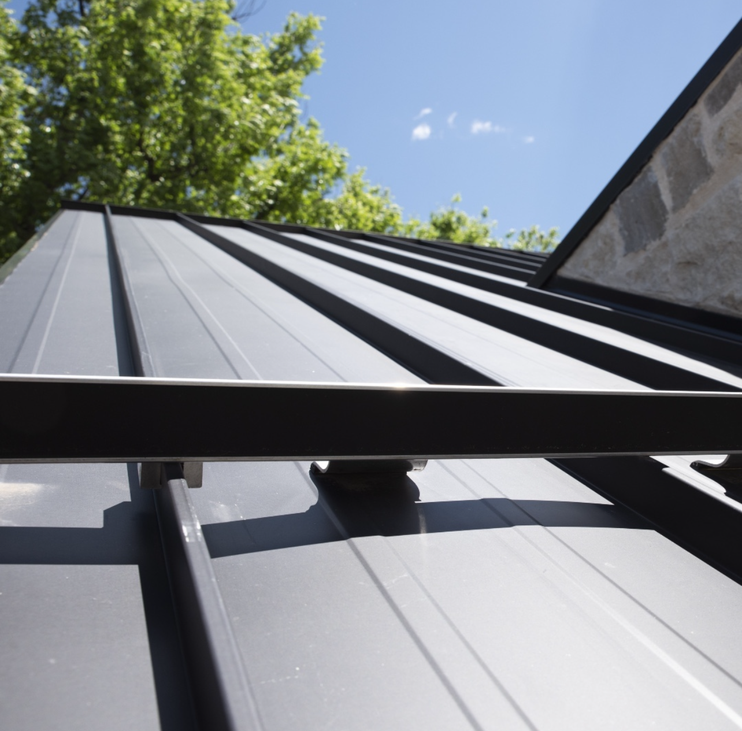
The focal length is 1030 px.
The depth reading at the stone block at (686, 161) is 2.74 meters.
